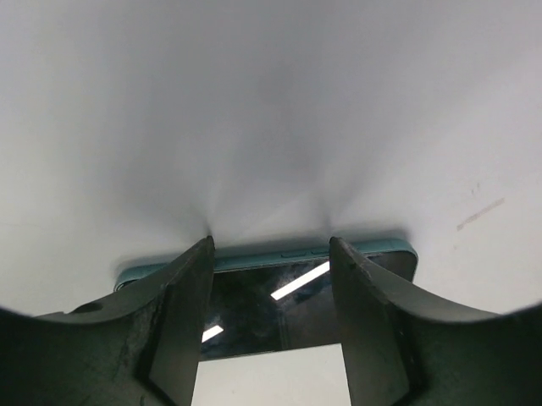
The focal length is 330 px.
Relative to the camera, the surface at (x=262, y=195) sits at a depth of 0.137 meters.
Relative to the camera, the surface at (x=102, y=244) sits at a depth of 0.138 meters.
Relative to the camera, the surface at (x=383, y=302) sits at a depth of 0.078 meters.
